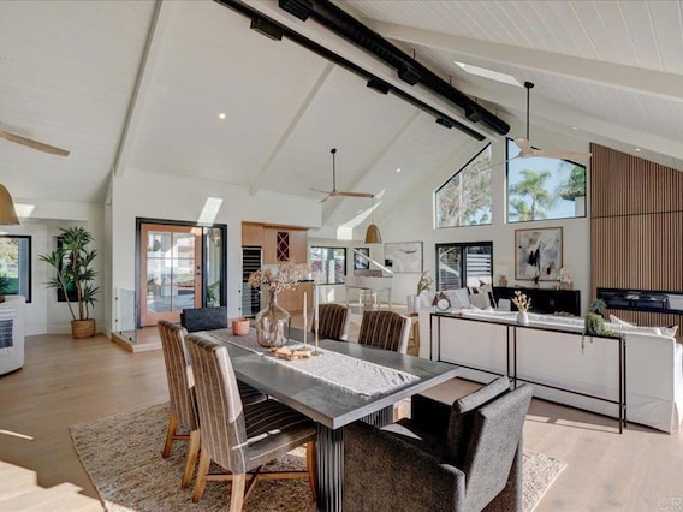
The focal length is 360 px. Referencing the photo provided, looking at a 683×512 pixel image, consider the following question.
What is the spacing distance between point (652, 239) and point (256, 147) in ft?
25.5

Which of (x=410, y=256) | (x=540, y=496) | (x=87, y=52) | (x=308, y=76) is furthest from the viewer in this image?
(x=410, y=256)

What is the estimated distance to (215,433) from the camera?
194 cm

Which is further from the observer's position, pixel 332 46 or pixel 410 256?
pixel 410 256

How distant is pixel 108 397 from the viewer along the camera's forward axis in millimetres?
3899

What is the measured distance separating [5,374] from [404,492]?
5.57 meters

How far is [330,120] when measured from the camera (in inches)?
277

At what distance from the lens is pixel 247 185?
8.07 metres

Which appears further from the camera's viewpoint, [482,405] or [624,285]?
[624,285]

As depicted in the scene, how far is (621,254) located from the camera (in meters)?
7.33

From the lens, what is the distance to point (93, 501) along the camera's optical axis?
2.25 metres

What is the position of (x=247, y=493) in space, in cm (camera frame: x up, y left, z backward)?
(-139, 55, -211)

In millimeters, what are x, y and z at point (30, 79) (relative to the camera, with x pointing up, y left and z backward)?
(2237, 3948, -4530)

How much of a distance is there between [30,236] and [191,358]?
23.6ft

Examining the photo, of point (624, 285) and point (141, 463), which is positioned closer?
point (141, 463)

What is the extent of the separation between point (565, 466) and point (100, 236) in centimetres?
827

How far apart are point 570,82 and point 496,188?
5.62 metres

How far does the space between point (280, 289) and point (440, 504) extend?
1742 mm

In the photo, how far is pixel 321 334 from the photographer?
352 cm

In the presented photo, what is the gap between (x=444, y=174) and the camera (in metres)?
10.2

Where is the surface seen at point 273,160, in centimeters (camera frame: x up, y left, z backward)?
(196, 139, -738)

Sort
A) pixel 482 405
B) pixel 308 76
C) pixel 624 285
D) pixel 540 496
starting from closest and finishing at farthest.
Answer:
1. pixel 482 405
2. pixel 540 496
3. pixel 308 76
4. pixel 624 285

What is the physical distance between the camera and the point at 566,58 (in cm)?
322
